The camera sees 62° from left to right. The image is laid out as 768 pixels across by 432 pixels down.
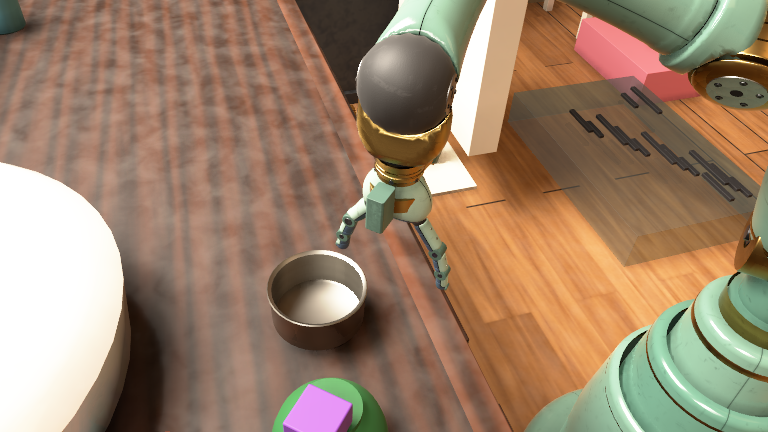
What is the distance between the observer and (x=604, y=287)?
1.824m

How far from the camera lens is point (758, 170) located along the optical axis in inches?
89.39

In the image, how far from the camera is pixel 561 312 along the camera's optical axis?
174.9cm

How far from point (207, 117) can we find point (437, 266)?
0.618 m

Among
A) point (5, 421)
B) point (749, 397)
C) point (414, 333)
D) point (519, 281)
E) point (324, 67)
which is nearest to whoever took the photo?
point (5, 421)

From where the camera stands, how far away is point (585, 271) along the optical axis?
6.125 ft

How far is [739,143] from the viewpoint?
2.389m

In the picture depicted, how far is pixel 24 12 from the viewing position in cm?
123.2

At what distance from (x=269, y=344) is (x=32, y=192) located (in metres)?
0.295

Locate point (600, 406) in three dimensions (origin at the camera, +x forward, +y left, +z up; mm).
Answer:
(1039, -355, -312)

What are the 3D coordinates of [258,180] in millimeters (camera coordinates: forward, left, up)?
(896, 177, 50)

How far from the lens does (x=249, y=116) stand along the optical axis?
1.010 metres

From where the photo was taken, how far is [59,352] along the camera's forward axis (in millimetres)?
529

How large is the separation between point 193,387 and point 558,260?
4.714 ft

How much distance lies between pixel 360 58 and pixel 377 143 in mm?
1989

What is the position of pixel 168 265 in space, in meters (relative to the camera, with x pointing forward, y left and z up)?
(0.771, 0.262, -0.060)

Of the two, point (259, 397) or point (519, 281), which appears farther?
point (519, 281)

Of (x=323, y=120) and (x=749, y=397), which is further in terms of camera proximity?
(x=323, y=120)

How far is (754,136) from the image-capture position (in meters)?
2.429

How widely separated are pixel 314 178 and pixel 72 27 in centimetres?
64.5

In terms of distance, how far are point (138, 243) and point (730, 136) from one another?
7.638 ft

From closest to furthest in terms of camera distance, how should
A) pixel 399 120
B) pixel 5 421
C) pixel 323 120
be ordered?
pixel 399 120 < pixel 5 421 < pixel 323 120

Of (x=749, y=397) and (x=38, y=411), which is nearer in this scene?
(x=38, y=411)
